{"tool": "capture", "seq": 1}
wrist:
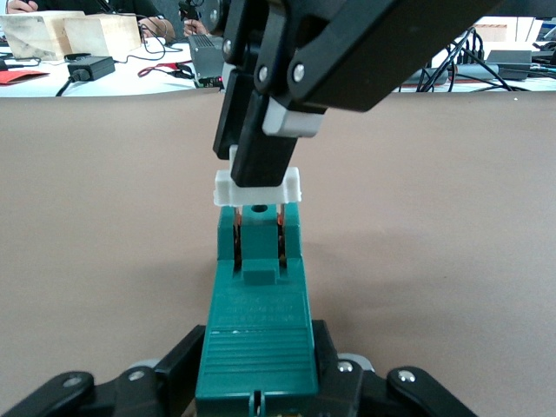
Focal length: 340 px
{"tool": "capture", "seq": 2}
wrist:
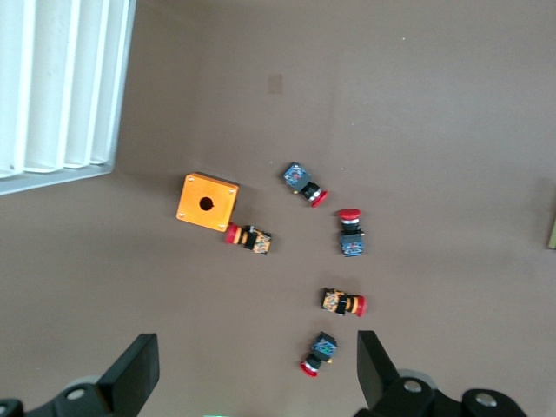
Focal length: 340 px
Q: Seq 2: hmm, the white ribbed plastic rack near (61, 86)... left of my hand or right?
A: left
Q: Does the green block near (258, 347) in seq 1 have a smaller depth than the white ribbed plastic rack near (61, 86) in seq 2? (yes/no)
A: yes
